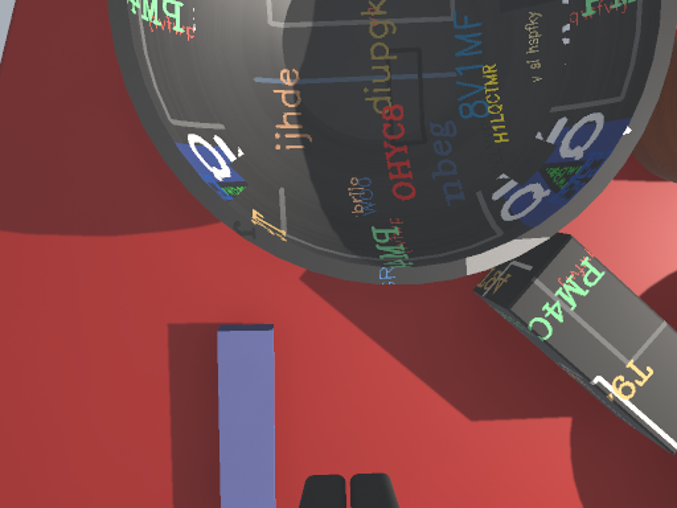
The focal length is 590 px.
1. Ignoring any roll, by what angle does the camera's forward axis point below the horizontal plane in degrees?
82
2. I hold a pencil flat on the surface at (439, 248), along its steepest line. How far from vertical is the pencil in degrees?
20
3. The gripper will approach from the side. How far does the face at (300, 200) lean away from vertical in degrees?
40
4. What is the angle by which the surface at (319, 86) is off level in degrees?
0
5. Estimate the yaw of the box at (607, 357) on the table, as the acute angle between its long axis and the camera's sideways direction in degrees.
41
